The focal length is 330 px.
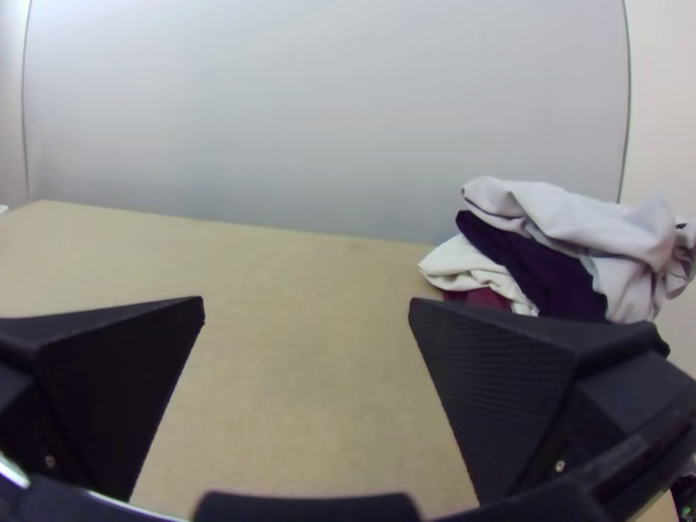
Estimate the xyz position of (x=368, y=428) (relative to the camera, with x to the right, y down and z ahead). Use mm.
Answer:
(18, 124, 223)

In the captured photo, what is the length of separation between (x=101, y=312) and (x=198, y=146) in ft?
2.353

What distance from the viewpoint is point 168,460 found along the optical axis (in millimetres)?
168

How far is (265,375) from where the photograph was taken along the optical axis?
0.263 meters

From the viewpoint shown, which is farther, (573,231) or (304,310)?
(304,310)

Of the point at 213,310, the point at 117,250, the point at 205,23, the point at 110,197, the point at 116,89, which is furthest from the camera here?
the point at 110,197

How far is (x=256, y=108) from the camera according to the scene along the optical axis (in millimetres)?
617

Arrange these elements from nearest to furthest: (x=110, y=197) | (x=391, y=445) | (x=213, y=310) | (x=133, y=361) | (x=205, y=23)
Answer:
(x=133, y=361) → (x=391, y=445) → (x=213, y=310) → (x=205, y=23) → (x=110, y=197)

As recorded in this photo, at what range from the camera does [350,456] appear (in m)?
0.199

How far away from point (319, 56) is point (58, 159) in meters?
0.905

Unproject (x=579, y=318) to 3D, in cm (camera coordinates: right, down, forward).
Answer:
(19.7, 5.4, 22.8)

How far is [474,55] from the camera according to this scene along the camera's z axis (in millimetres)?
520

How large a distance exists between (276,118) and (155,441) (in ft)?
2.005

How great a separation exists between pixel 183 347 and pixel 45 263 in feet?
1.617

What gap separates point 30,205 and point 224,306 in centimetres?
79.0

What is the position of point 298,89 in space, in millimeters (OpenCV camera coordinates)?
(-94, -340, 592)

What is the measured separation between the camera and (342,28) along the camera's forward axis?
53.0 centimetres

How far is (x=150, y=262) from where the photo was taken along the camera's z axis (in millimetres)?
416

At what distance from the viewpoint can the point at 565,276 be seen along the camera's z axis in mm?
251

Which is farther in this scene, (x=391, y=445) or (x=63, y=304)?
(x=63, y=304)

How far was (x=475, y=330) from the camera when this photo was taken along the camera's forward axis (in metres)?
0.075

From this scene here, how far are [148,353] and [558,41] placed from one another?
791 mm

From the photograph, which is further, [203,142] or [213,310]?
[203,142]
